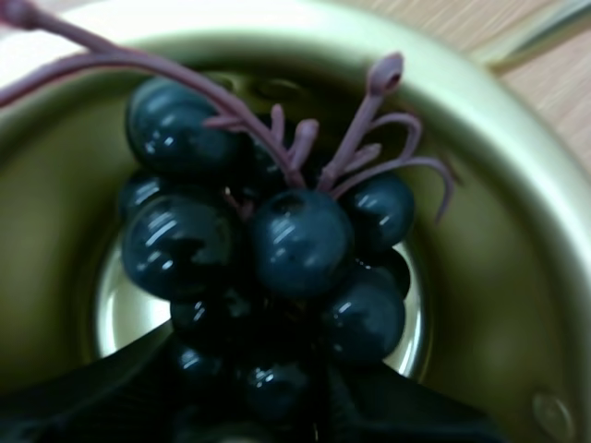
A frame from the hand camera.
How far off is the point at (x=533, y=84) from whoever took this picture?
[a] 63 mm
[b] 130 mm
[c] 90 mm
b
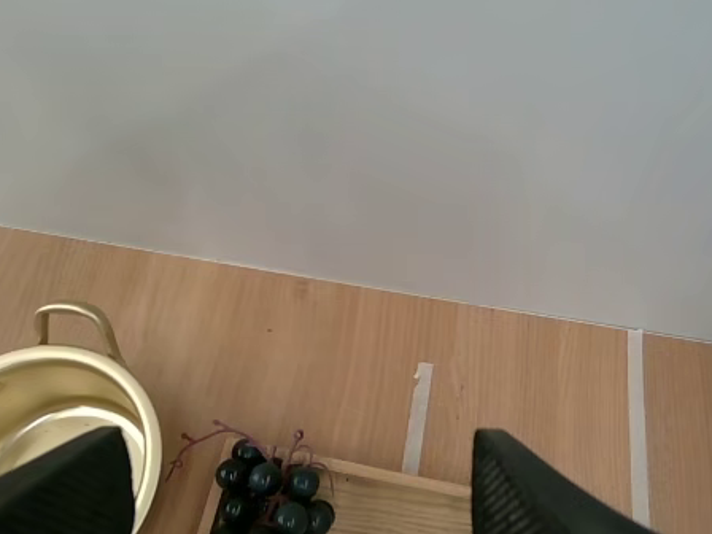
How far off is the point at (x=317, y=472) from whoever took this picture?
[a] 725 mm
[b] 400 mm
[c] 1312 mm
b
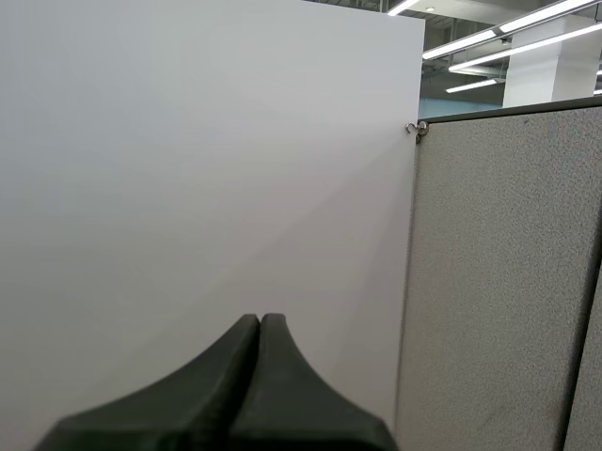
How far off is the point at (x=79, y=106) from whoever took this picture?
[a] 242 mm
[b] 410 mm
b
